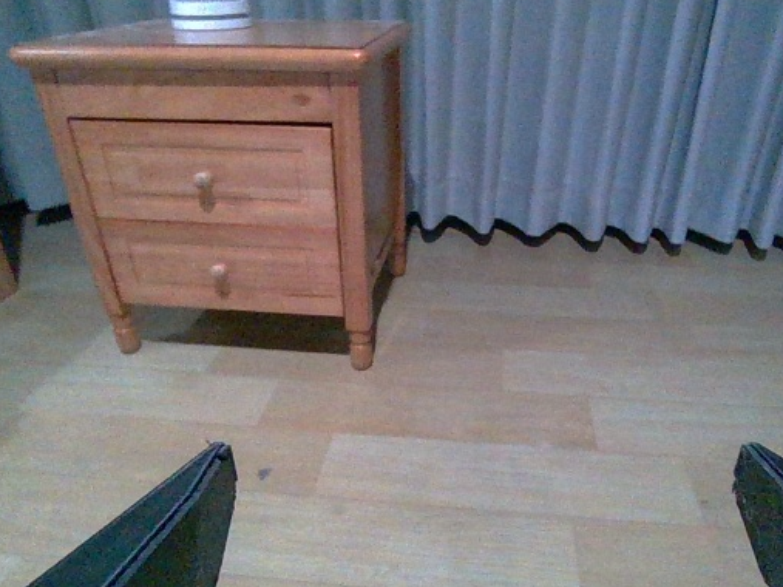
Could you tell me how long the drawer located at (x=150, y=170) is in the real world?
14.0 inches
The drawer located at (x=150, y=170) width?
5.4 inches
